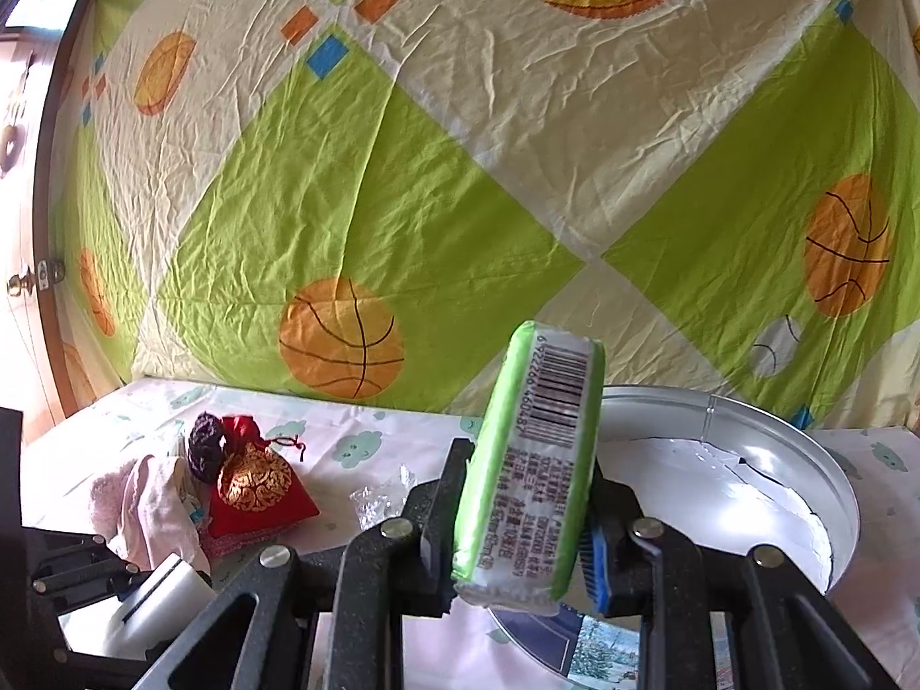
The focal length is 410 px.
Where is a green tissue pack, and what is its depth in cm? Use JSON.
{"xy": [522, 507], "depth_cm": 8.0}
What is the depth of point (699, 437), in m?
0.362
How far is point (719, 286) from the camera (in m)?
0.369
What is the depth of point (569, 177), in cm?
32.7
